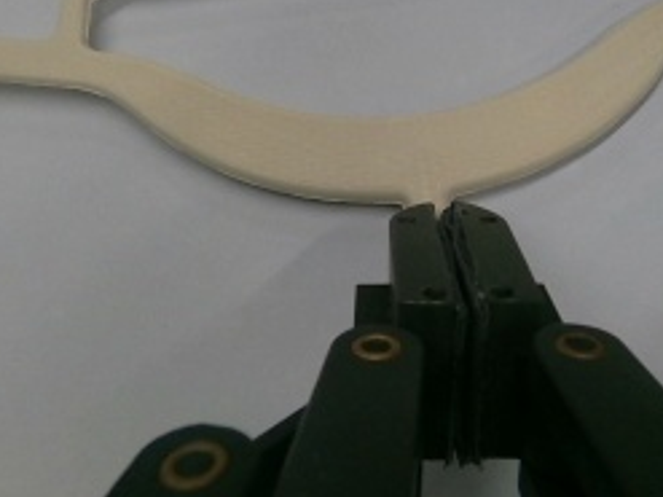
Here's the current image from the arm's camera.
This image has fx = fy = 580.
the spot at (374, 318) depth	0.08 m
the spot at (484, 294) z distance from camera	0.07 m
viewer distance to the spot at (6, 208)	0.13 m
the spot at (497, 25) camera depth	0.13 m
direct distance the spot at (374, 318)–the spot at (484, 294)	0.02 m
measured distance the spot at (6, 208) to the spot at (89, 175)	0.02 m
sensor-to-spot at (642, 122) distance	0.12 m
